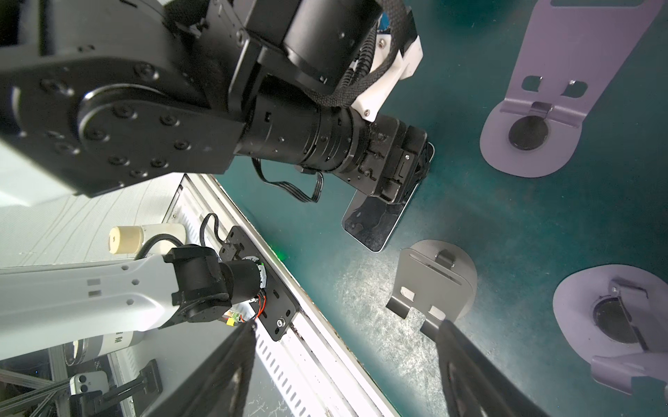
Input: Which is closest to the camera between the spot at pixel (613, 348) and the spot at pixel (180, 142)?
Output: The spot at pixel (180, 142).
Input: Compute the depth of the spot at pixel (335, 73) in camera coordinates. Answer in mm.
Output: 130 millimetres.
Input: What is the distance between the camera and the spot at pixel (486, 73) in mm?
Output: 271 millimetres.
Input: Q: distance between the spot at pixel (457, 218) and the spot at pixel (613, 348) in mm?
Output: 158 millimetres.
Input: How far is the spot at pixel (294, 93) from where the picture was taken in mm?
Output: 152 millimetres.
